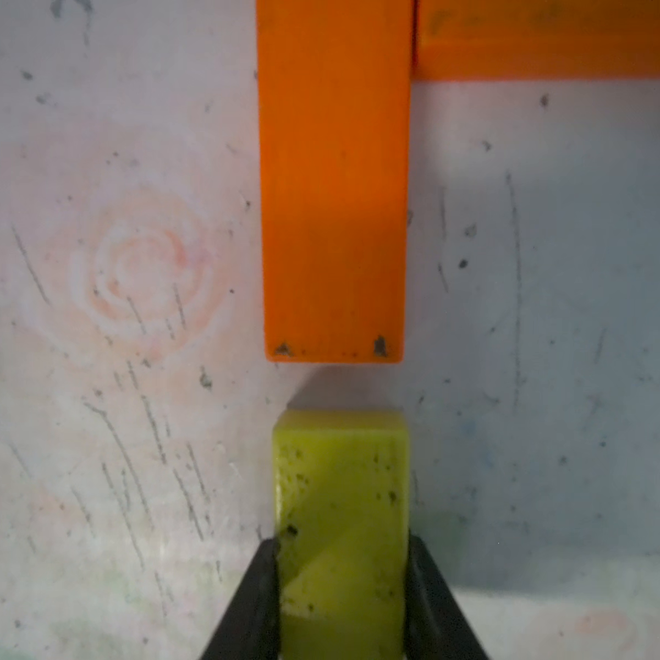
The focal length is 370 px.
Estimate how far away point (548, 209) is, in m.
0.082
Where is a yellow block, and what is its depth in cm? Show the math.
Location: (340, 452)
Opposite edges: (277, 535), (407, 535)
Size in pixels = 407 - 277 = 130 px
Real size ~ 2.7 cm
Distance from the camera = focal length * real size / size in pixels = 370 * 2.7 / 130 = 7.7 cm
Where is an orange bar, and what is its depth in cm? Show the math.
Location: (333, 49)
Opposite edges: (261, 181), (406, 181)
Size in pixels = 406 - 261 = 145 px
Real size ~ 2.8 cm
Distance from the camera = focal length * real size / size in pixels = 370 * 2.8 / 145 = 7.1 cm
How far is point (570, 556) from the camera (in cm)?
9.4
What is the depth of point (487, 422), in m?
0.089
